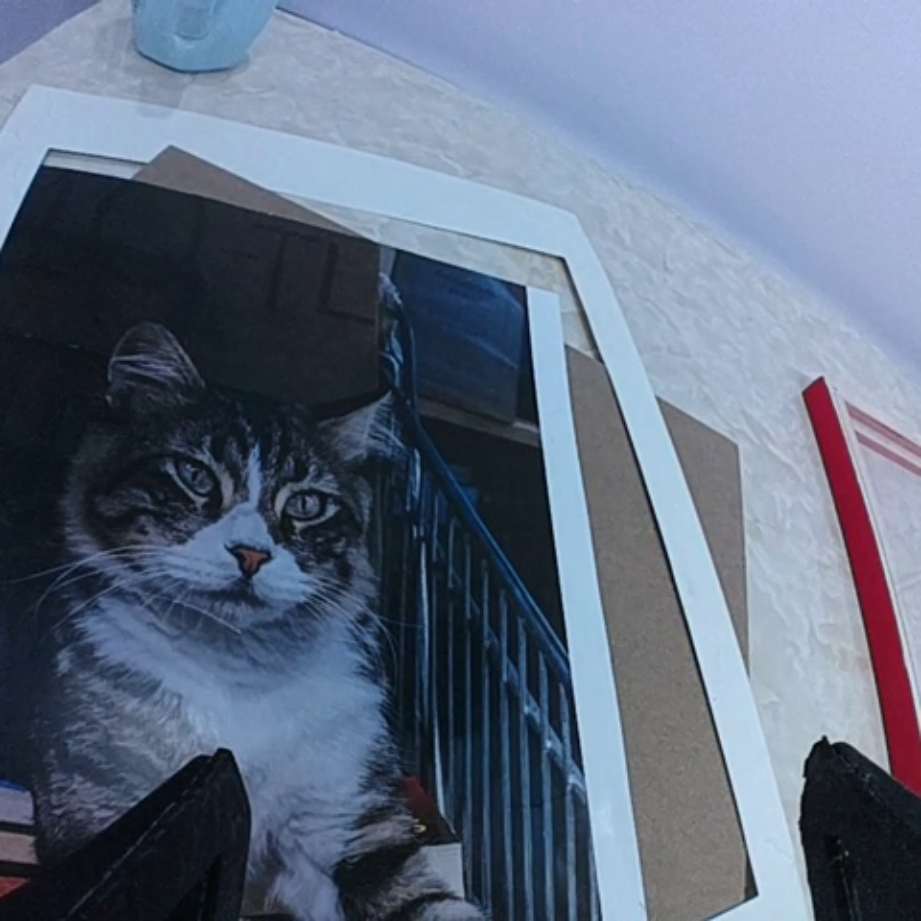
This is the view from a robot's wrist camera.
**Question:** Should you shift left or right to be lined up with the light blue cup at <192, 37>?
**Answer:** left

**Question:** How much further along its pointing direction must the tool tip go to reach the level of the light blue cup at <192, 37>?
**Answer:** 10.2 inches ahead.

